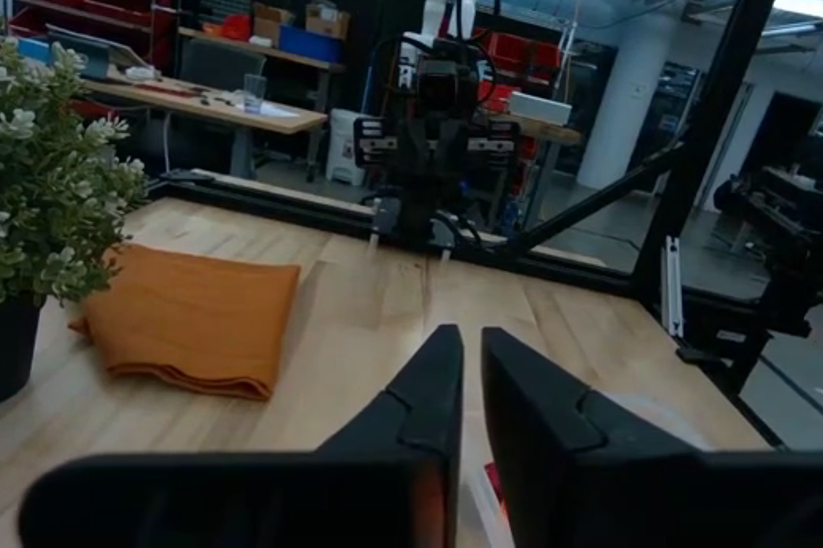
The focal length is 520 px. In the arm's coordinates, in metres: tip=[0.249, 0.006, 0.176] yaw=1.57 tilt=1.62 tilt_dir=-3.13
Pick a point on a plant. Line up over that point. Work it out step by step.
Plant: at (27, 189)
Where the gripper would land: below the picture
Gap right in the picture ≈ -0.203 m
Gap up in the picture ≈ 0.150 m
Picture right, in the arm's axes = (cos(yaw), sin(yaw)) = (cos(1.57), sin(1.57)) = (0.001, 1.000)
Picture up, in the arm's axes = (-sin(yaw), cos(yaw)) = (-1.000, 0.001)
Move = gap right × picture right + gap up × picture up = -0.203 × (0.001, 1.000) + 0.150 × (-1.000, 0.001) = (-0.150, -0.203) m
Goal = tip + move = (0.249, 0.006) + (-0.150, -0.203) = (0.099, -0.197) m
Length of the move = √((-0.150)² + (-0.203)²) = 0.252 m
Already lined up (within 0.02 m)? 0.252 ≥ 0.02, so no
